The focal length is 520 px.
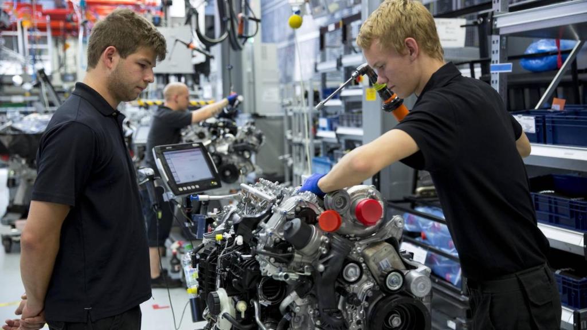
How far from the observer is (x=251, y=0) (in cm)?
698

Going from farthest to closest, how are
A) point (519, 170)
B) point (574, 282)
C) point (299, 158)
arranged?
point (299, 158) > point (574, 282) > point (519, 170)

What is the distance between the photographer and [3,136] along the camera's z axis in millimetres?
6238

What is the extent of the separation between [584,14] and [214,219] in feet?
6.43

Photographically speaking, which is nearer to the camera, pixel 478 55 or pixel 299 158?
pixel 478 55

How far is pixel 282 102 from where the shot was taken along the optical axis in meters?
7.60

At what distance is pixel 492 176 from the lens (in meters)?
1.58

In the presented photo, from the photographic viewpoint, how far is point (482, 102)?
156 centimetres

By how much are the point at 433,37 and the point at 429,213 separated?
6.07ft

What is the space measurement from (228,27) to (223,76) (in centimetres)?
207

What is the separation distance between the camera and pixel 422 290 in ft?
5.68

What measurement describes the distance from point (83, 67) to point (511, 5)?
374 inches

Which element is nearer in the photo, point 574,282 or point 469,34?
point 574,282

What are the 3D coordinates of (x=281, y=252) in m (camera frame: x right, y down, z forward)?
(-0.04, 0.30, 1.76)

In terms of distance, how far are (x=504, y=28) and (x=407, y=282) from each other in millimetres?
1629

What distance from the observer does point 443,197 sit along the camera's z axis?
1.65 metres

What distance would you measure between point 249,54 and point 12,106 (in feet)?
29.9

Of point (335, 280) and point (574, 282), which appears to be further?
point (574, 282)

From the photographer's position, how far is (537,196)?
2.71 metres

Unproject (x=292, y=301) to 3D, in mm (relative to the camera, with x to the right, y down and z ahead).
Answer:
(-5, 467, 1771)

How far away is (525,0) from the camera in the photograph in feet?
10.4

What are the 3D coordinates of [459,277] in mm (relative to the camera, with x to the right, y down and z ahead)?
(1045, 709, 3254)

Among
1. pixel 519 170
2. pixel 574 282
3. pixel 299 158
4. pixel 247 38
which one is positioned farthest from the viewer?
pixel 299 158
